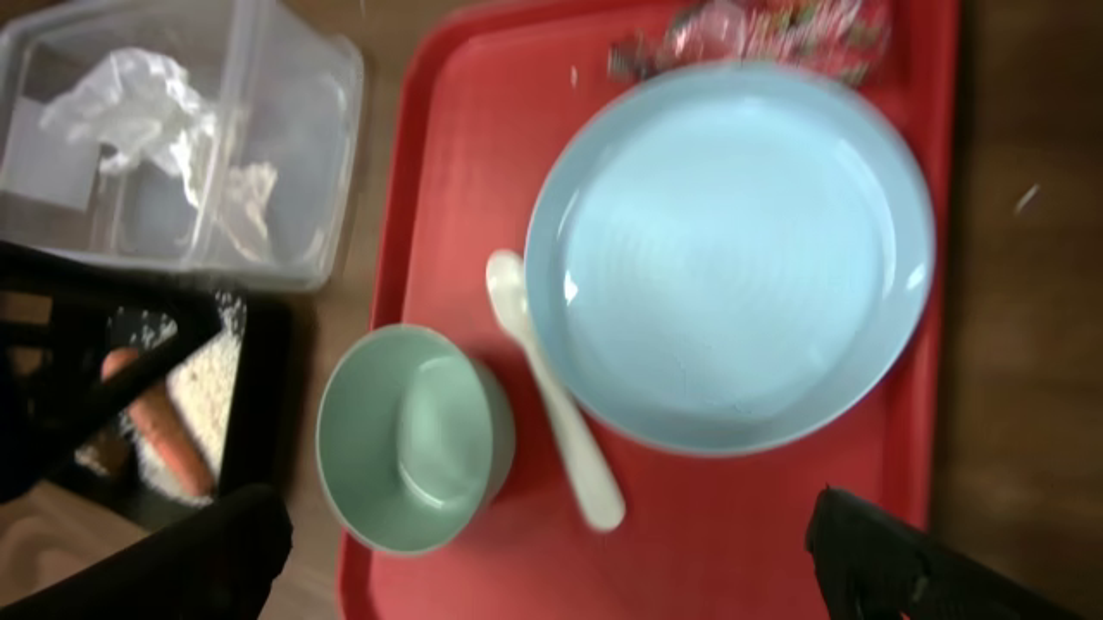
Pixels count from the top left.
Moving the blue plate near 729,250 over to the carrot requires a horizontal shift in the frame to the left.
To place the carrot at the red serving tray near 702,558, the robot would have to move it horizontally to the right in the image.
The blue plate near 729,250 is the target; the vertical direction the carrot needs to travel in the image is up.
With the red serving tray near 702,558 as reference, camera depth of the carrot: farther.
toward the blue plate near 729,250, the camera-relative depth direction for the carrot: closer
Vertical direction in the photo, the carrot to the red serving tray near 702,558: down.
